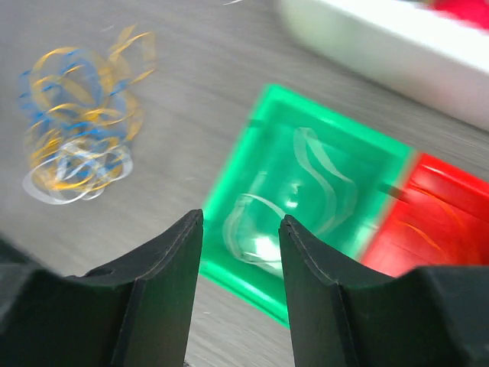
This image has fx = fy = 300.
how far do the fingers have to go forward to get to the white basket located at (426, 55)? About 3.7 inches.
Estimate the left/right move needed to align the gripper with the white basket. Right: 4.5 inches.
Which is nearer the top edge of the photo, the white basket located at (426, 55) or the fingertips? The white basket located at (426, 55).
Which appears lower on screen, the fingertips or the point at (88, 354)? The point at (88, 354).
